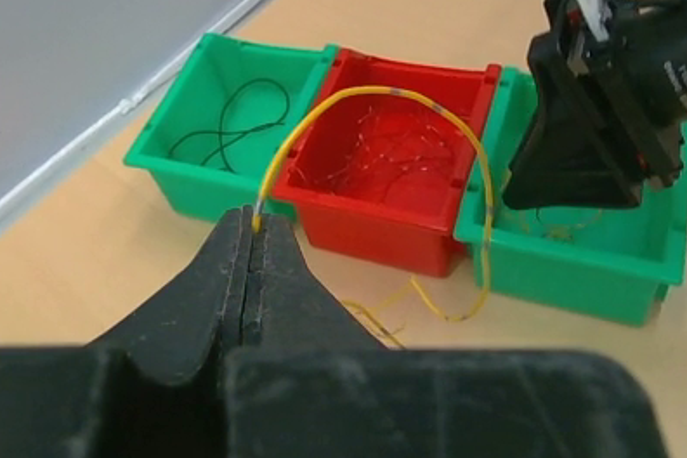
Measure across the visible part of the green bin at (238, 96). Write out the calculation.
Physical size ≈ 15.7 cm
Edge pixels: (171, 207), (269, 46)
Apparent size = √((269 − 171)² + (207 − 46)²) = 188 px
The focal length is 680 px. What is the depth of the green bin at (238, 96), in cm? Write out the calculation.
Distance = focal length × physical size ÷ apparent size = 680 × 15.7 ÷ 188 = 56.8 cm
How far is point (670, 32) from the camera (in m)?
0.29
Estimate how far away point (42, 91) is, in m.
0.59
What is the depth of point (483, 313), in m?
0.44
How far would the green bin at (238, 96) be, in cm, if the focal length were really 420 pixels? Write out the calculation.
Distance = focal length × physical size ÷ apparent size = 420 × 15.7 ÷ 188 = 35.1 cm
